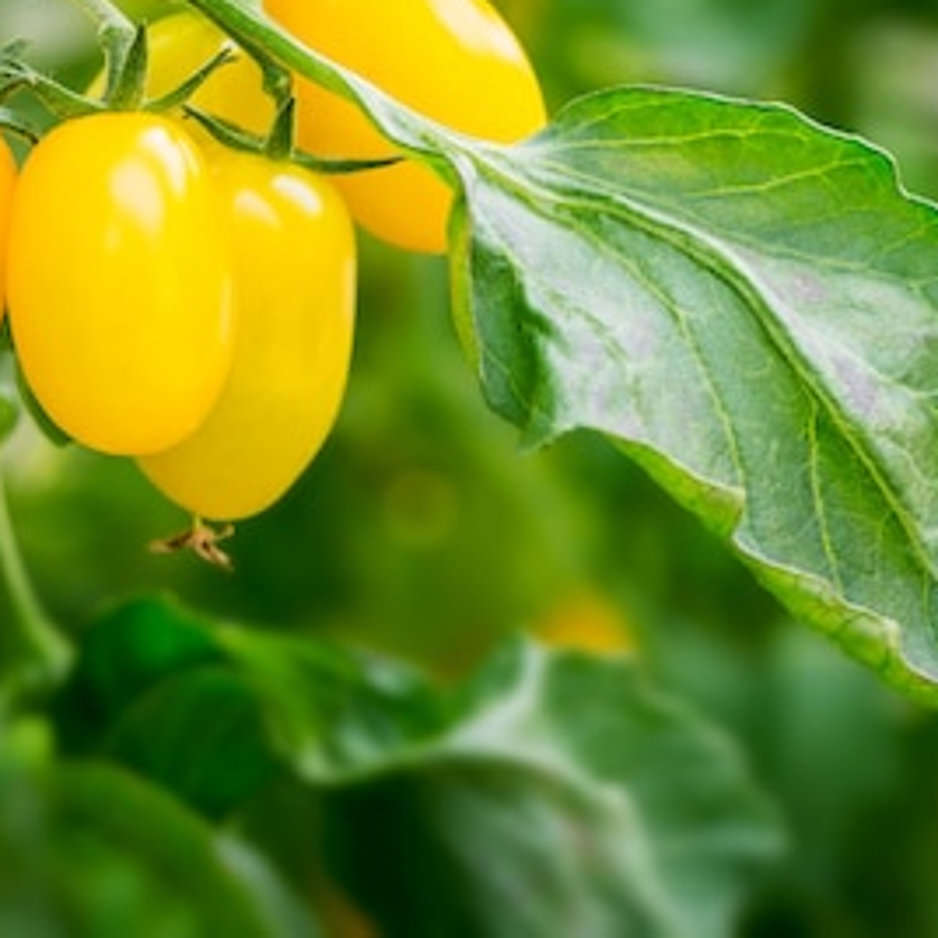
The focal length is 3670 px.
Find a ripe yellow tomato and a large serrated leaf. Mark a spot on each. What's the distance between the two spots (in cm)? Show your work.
Ripe yellow tomato: pixel (271, 341), depth ~ 38.7 cm
Large serrated leaf: pixel (803, 390), depth ~ 38.0 cm
Gap in the image plane ~ 5.6 cm
Depth gap = 38.7 - 38.0 = 0.7 cm
Distance = sqrt(gap in the image plane**2 + depth gap**2) = sqrt(5.6**2 + 0.7**2) = 5.6 cm
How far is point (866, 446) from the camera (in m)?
0.378
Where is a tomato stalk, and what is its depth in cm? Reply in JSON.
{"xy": [218, 8], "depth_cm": 37.5}
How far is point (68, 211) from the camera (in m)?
0.366
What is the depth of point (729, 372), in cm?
37.9
